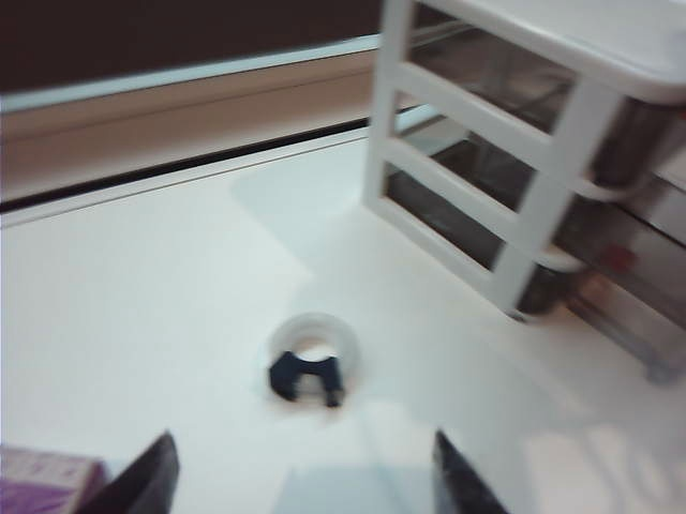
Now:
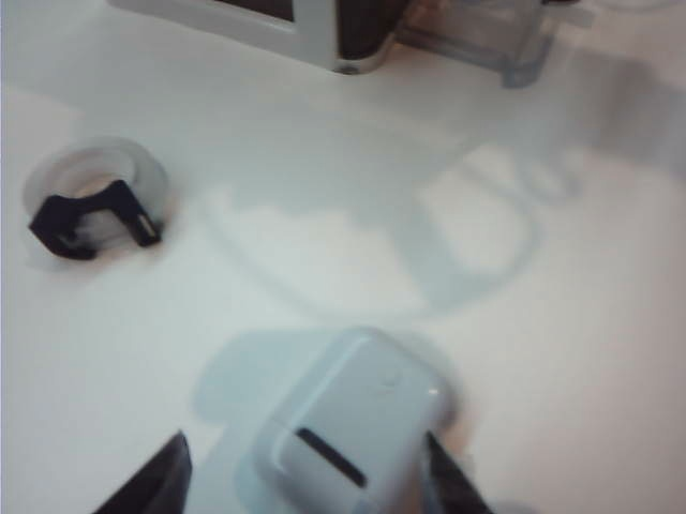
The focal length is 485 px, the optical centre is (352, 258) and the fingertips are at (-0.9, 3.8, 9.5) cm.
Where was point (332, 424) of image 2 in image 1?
out of view
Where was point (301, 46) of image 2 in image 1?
[489, 289]
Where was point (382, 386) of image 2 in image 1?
out of view
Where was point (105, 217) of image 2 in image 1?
[314, 380]
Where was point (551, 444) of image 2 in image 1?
out of view
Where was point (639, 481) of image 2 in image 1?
out of view
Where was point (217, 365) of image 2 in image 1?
out of view
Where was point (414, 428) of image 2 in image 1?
out of view
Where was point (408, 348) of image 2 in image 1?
out of view
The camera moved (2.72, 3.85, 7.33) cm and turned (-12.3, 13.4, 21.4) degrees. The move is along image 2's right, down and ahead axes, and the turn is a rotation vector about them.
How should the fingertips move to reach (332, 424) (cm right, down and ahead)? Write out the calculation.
In image 1: out of view, so can't triangulate
Depth by eye ≈ 13.2 cm
Right of the camera = (x − centre x) × depth / focal length = (332 − 352) × 13.2 / 485 = -0.5 cm
Down from the camera = (y − centre y) × depth / focal length = (424 − 258) × 13.2 / 485 = 4.5 cm
Offset = (right, down, depth) − fingertips = (-0.5, 4.5, 13.2) − (-0.9, 3.8, 9.5) = (0.4, 0.7, 3.7) cm
If I closed now, would that point be between the fingertips? no
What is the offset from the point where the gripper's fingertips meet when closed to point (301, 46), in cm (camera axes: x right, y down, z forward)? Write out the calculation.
In image 1: (489, 289)
Lens distortion: small
With the camera's turn undone = (489, 289) rotated by (12.3, -13.4, -21.4) degrees = (358, 156)
Shift in y = 156 − 46 = 110 px
Pixels from centre = 156 − 258 = -102 px
Depth = (focal length × move down − pixels from centre × move ahead) / shift = (485 × 3.85 − (-102) × 7.33) / 110 = (1867.25 − (-747.66)) / 110 = 2614.91 / 110 = 23.8 cm
Right of the camera = (x − centre x) × depth / focal length = (301 − 352) × 23.8 / 485 = -2.5 cm
Down from the camera = (y − centre y) × depth / focal length = (46 − 258) × 23.8 / 485 = -10.4 cm
Offset = (right, down, depth) − fingertips = (-2.5, -10.4, 23.8) − (-0.9, 3.8, 9.5) = (-1.6, -14.2, 14.3) cm
If I closed now, would that point be between the fingertips? no
